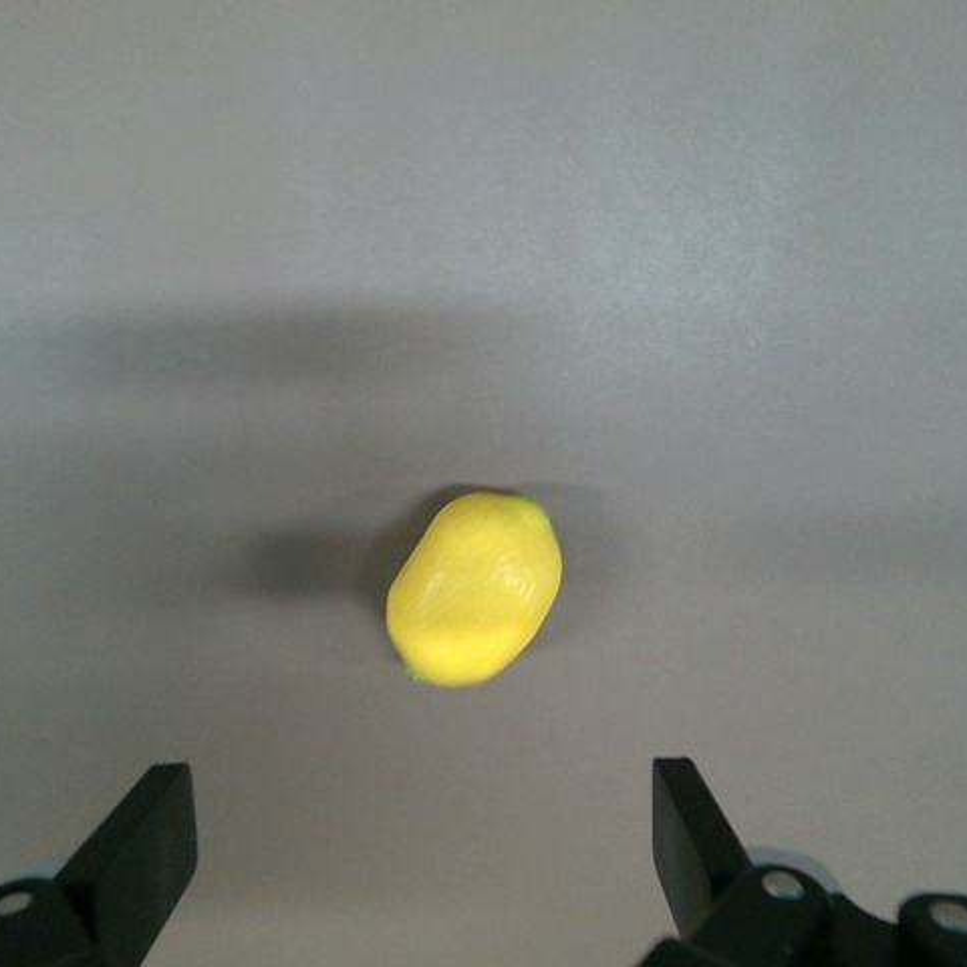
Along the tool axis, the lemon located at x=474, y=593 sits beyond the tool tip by 12.8 centimetres.
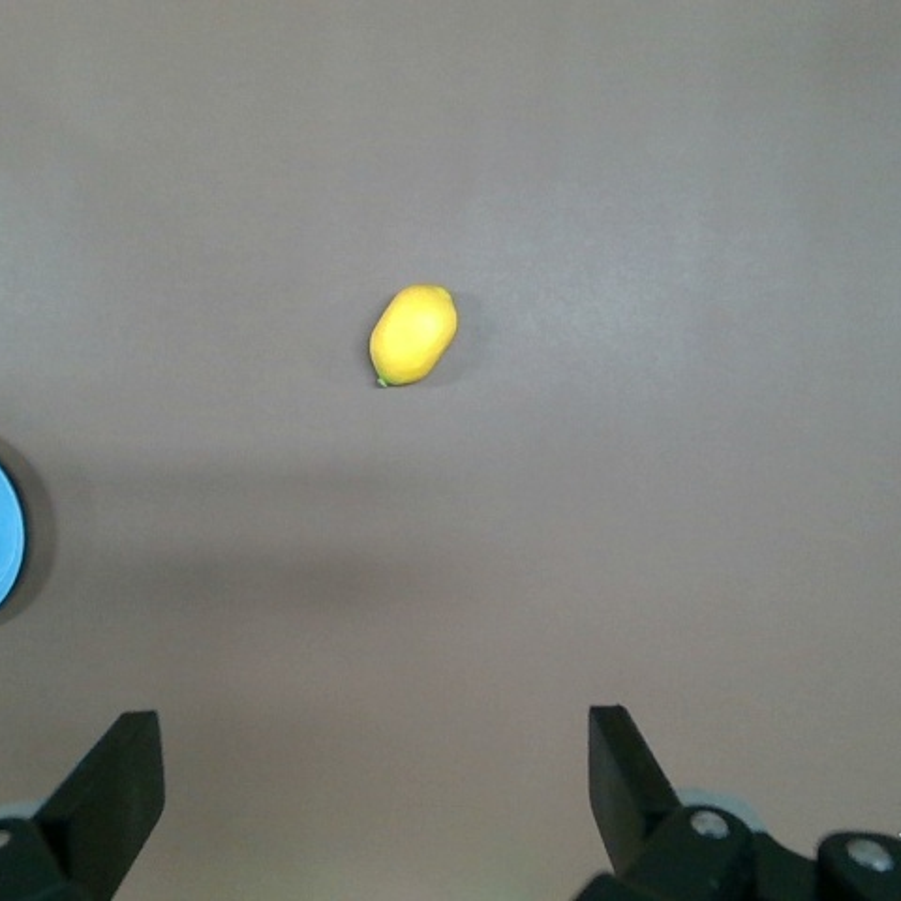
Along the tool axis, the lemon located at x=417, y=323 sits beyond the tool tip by 42.1 centimetres.
